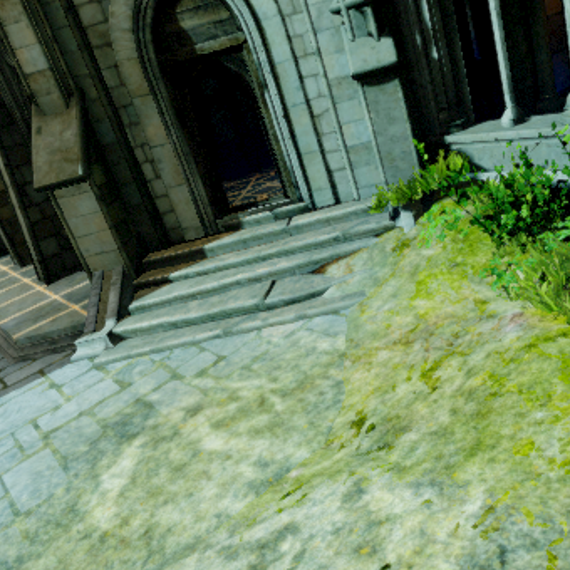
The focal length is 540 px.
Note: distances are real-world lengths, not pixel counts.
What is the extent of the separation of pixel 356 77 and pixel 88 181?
4.13 m

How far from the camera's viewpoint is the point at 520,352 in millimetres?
3676

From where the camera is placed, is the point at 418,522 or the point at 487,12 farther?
the point at 487,12

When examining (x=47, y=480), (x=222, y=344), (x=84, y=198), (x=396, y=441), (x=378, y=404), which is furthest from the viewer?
(x=84, y=198)

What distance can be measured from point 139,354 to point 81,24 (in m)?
4.84

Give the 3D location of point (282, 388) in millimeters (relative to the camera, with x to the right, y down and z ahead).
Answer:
(13, 1029, 5621)

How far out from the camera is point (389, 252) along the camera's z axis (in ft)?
23.3

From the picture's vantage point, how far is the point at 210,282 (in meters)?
8.00

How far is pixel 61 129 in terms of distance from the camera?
8.10 m

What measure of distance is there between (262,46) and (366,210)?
282cm

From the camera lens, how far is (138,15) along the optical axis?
25.3 feet

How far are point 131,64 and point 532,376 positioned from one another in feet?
23.5

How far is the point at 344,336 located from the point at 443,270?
53.3 inches

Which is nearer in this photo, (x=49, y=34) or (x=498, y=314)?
(x=498, y=314)

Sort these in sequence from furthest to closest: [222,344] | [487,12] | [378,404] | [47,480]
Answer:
[487,12] > [222,344] > [47,480] > [378,404]

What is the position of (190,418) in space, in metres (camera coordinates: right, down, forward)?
(-0.90, 1.30, 5.67)

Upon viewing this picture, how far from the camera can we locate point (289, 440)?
15.9 ft

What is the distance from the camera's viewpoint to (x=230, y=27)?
7.75 m

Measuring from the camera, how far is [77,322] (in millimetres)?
8504

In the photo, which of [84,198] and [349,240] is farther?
[84,198]

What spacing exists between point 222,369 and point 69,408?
1866 mm

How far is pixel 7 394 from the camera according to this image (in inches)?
303

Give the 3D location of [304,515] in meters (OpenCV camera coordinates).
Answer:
(0.15, 1.48, 3.63)
